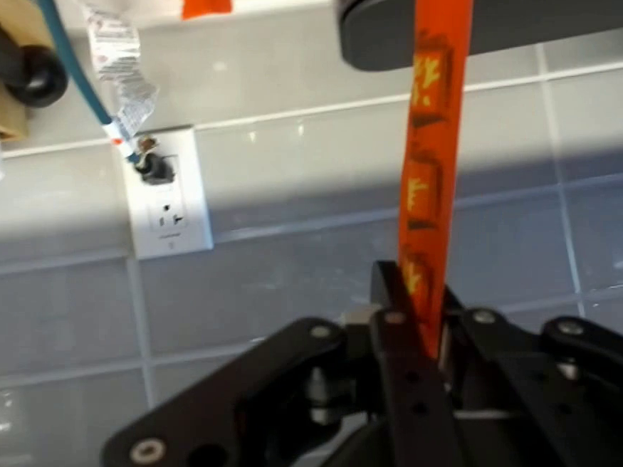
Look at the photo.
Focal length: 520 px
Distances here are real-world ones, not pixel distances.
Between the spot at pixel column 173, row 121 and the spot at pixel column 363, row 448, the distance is 42 centimeters.
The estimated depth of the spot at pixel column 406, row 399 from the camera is 9 centimeters.
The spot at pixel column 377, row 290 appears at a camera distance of 15 centimeters.
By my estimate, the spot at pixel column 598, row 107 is 47 centimeters from the camera.
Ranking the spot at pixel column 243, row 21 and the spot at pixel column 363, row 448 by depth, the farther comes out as the spot at pixel column 243, row 21.
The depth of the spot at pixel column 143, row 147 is 40 centimeters.
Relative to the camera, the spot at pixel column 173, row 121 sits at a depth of 47 centimeters.
